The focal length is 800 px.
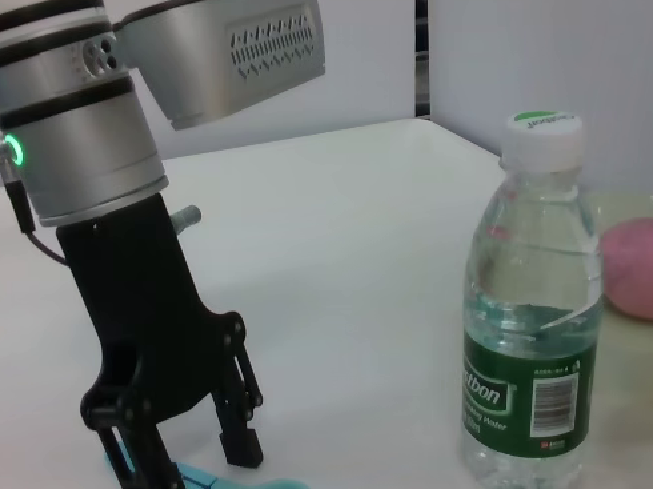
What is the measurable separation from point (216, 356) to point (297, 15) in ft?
0.50

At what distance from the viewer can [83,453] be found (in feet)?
1.42

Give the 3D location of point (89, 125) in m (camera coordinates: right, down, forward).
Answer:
(-0.091, -0.046, 0.315)

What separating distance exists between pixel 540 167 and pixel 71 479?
28.0 cm

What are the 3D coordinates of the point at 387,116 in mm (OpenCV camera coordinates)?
(71, -151, 952)

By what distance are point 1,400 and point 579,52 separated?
20.36 inches

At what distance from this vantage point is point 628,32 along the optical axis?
0.62 meters

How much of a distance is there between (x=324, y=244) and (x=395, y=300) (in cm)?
10.8

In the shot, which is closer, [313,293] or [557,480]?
[557,480]

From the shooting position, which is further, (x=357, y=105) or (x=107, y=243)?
(x=357, y=105)

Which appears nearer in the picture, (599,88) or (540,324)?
(540,324)

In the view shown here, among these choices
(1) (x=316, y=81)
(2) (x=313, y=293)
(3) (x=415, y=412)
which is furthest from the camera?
(1) (x=316, y=81)

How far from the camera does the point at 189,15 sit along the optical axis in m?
0.31

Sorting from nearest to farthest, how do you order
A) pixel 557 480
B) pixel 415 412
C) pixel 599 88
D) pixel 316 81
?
pixel 557 480 < pixel 415 412 < pixel 599 88 < pixel 316 81

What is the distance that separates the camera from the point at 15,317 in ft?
1.87

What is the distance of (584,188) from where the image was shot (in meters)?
0.71

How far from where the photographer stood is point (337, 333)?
20.82 inches

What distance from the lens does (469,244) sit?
25.13 inches

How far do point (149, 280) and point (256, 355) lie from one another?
7.33 inches

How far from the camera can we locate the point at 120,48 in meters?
0.32

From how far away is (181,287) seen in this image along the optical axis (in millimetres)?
347

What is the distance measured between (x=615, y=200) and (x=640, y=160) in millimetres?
93

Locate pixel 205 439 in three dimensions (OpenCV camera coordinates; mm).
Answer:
(-65, 106, 438)
